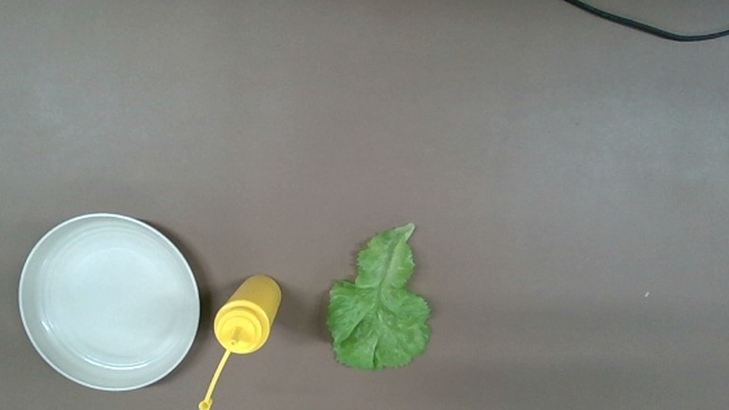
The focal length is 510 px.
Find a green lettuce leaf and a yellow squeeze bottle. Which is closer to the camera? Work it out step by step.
Green lettuce leaf: pixel (378, 321), depth ≈ 56.0 cm
Yellow squeeze bottle: pixel (243, 321), depth ≈ 42.1 cm
Compare the depths: 42.1 < 56.0
Closer: yellow squeeze bottle
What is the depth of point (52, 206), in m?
0.559
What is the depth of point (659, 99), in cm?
53.5
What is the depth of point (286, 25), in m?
0.524
